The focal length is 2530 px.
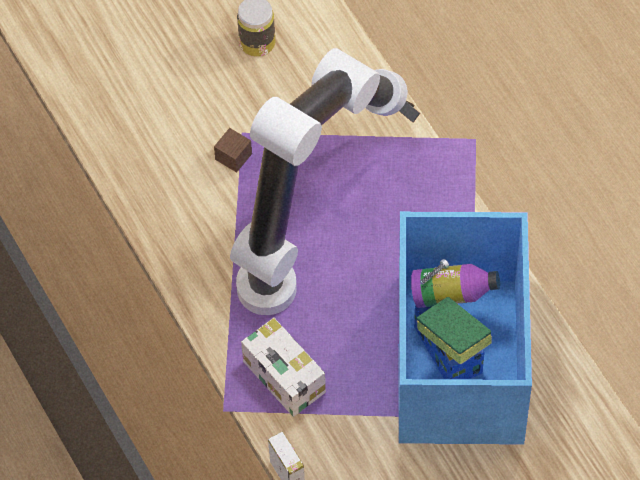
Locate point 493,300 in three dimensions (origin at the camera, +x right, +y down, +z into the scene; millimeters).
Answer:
(284, 99, 4147)

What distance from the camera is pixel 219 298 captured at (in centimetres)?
416.2

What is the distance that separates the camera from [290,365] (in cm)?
401.8

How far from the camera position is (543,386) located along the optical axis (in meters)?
4.08

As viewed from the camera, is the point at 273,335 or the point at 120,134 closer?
the point at 273,335

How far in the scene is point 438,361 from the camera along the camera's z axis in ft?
13.34

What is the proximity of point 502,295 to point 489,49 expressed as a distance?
3.470 ft

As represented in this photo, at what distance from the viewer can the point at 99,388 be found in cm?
397.7

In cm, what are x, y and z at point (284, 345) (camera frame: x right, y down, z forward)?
(-5.7, 16.8, 403.5)

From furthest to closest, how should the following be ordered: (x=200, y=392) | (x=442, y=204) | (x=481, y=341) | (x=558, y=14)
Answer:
(x=558, y=14) → (x=200, y=392) → (x=442, y=204) → (x=481, y=341)

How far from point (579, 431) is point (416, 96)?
119.1 cm

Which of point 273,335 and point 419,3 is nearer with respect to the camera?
point 273,335

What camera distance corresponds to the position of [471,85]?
16.588ft

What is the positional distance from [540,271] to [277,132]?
117.8 centimetres

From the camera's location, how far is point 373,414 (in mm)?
4057

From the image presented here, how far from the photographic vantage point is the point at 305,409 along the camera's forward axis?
406.4 centimetres

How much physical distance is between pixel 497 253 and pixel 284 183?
15.95 inches
